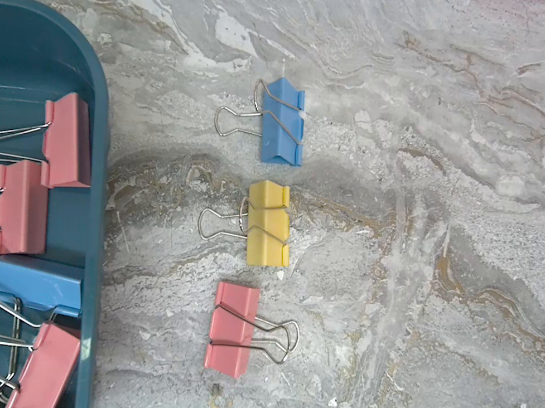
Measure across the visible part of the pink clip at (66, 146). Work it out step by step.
Physical size ≈ 5.2 cm
Edges: (66, 95), (66, 186)
Apparent size = 186 - 95 = 91 px
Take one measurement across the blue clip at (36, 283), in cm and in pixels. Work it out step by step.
Physical size ≈ 2.7 cm
Edges: (31, 307), (41, 260)
Apparent size = √((41 - 31)² + (307 - 260)²) = 48 px
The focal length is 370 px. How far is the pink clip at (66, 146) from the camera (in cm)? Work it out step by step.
Distance = focal length × physical size / apparent size = 370 × 5.2 / 91 = 21.1 cm
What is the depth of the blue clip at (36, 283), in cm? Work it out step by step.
Distance = focal length × physical size / apparent size = 370 × 2.7 / 48 = 20.8 cm
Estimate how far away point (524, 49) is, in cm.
30.3
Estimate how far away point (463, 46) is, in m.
0.295
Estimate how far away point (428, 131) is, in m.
0.283
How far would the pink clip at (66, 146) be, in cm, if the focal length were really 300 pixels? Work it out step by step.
Distance = focal length × physical size / apparent size = 300 × 5.2 / 91 = 17.1 cm
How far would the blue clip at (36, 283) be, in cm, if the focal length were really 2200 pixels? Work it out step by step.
Distance = focal length × physical size / apparent size = 2200 × 2.7 / 48 = 123.8 cm
